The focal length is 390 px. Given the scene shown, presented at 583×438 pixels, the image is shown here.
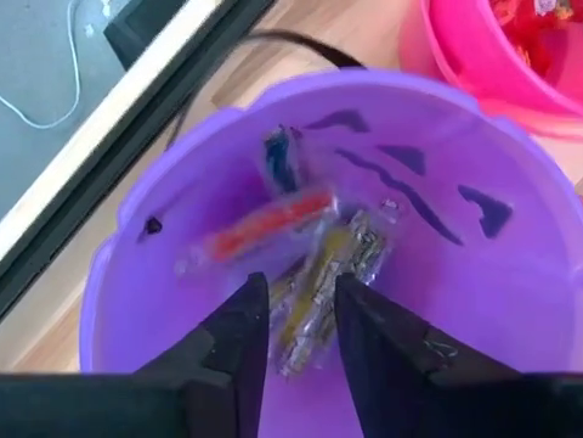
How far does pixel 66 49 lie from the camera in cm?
100.8

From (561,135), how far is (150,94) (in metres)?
0.211

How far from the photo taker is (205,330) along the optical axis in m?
0.071

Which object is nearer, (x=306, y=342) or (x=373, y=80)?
(x=373, y=80)

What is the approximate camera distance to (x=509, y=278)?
17.5 centimetres

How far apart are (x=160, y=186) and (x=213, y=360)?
83 millimetres

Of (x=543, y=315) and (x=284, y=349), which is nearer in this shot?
(x=543, y=315)

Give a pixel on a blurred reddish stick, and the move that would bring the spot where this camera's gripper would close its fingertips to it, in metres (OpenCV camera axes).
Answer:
(261,229), offset (-0.021, -0.014, 0.123)

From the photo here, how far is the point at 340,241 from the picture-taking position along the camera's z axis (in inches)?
9.42

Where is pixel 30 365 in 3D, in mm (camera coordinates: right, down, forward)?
(-176, 99, 252)

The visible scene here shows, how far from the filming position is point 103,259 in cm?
12.8

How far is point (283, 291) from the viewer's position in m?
0.251

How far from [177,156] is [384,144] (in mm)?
102

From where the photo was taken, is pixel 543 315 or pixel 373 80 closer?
pixel 373 80

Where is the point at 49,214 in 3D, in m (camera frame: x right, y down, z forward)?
(-0.151, -0.003, 0.235)

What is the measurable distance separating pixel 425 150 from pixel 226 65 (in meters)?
0.140

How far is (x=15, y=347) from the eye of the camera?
0.820 feet

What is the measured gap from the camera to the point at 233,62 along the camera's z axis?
246mm
